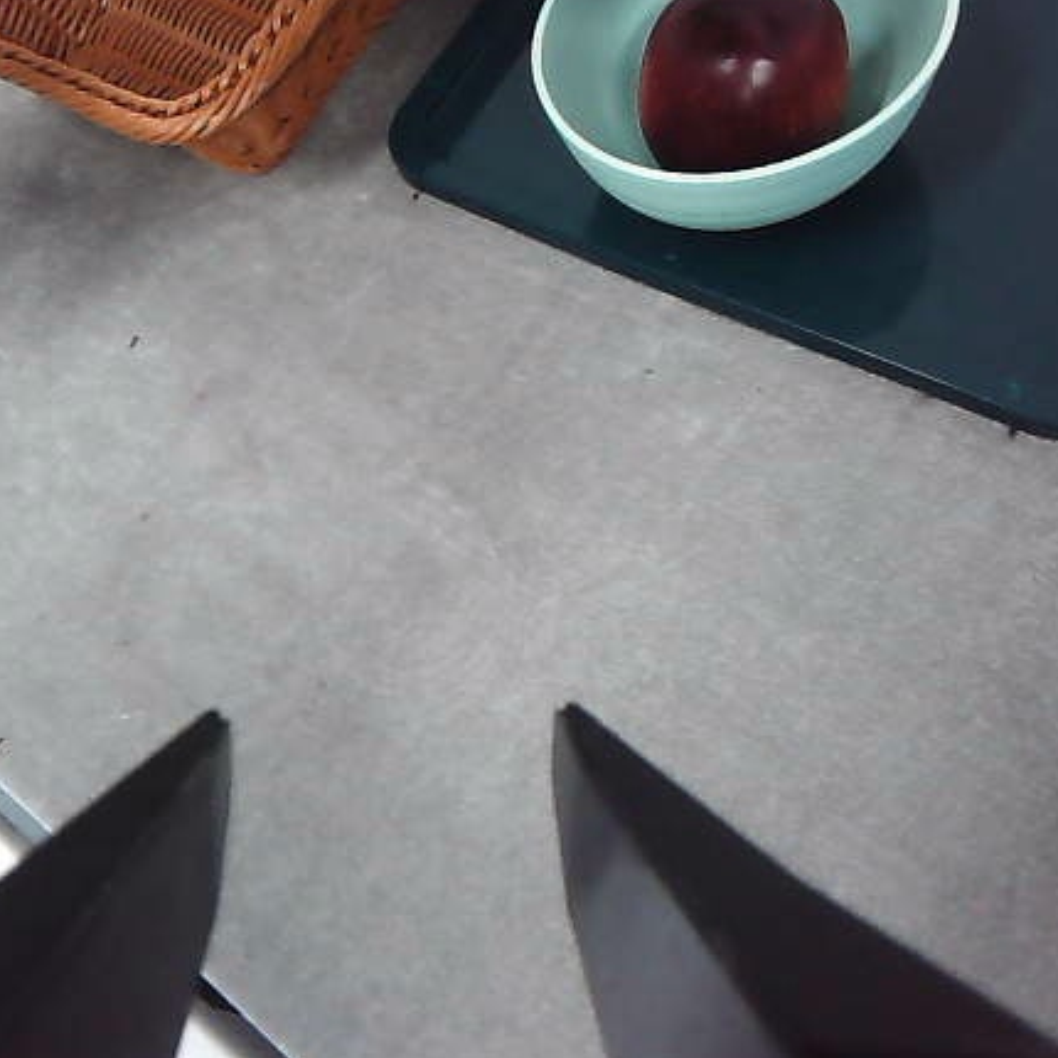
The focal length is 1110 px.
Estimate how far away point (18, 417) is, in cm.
43.3
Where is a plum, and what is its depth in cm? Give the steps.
Location: (746, 70)
Edges: (643, 73), (847, 73)
Apparent size = 847 − 643 = 204 px
Actual size ≈ 5.8 cm
Depth = focal length × actual size ÷ apparent size = 1110 × 5.8 ÷ 204 = 31.6 cm
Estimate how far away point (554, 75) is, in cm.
35.3
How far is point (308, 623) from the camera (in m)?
0.355
